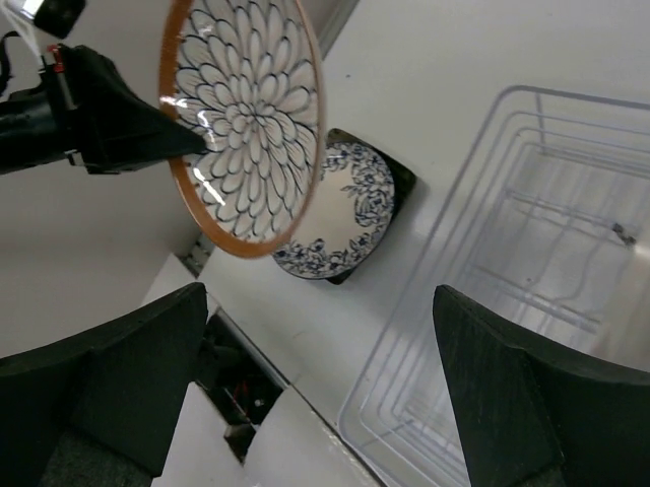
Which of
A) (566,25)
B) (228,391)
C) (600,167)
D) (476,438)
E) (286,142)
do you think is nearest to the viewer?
(476,438)

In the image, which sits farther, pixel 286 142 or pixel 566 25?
pixel 566 25

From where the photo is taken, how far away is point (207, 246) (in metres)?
0.785

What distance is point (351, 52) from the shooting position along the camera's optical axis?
696 mm

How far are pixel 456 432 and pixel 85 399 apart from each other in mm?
456

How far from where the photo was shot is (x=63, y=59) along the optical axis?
12.06 inches

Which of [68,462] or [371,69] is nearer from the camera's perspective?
[68,462]

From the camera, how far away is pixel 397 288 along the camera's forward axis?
53.3 centimetres

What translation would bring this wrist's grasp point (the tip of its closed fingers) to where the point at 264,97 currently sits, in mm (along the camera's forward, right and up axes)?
(138, -44, 122)

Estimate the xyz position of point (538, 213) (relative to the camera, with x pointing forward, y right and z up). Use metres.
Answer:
(0.462, 0.239, 0.032)

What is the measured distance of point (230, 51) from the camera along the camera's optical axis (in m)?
0.303

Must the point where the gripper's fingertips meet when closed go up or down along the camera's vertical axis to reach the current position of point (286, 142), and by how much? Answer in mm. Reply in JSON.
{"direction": "up", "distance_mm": 88}

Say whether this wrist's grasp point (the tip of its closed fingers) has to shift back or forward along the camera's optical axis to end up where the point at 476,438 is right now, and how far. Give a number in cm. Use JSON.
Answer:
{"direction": "back", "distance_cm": 4.6}

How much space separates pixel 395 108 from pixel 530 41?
0.198 m

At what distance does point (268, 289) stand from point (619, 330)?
49.7 cm

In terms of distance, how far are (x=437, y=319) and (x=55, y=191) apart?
0.678m

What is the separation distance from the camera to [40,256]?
0.645m

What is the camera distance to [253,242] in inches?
11.86

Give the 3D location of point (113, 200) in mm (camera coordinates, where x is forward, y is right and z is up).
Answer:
(684, -382, 70)

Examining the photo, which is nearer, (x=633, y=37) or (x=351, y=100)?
(x=633, y=37)

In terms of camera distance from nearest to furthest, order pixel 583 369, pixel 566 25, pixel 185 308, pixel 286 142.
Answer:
1. pixel 583 369
2. pixel 185 308
3. pixel 286 142
4. pixel 566 25

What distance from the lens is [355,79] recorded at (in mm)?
673

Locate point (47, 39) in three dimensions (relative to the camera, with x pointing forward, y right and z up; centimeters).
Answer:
(31.6, -23.0, 16.2)

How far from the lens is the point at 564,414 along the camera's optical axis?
2.50 inches

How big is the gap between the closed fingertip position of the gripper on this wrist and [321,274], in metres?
0.413

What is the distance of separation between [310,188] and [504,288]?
31.0 cm

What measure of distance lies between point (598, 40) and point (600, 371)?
1.832 feet
